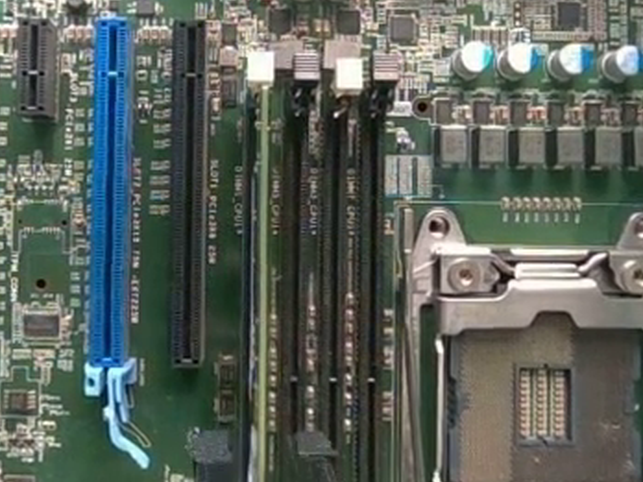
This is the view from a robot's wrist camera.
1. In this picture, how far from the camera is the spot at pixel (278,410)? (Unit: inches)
Estimated at 7.8 inches.
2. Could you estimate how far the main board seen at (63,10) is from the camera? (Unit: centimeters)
It's 18.8 centimeters away.
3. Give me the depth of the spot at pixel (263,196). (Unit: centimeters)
About 17.4 centimeters.
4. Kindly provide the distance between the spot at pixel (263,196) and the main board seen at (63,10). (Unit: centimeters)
It's about 7.8 centimeters.
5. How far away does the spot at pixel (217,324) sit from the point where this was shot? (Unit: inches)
Estimated at 7.8 inches.
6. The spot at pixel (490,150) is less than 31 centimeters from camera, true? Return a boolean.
true
